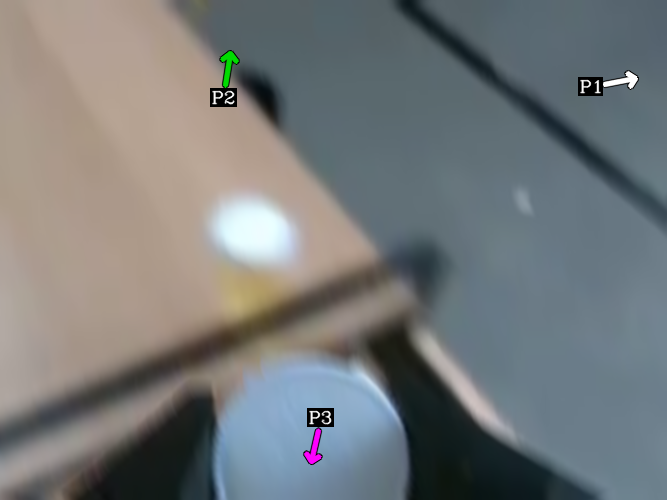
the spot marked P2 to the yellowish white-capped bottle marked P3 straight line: 2.05 m
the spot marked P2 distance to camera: 2.04 m
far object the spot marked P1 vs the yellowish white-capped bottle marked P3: the spot marked P1
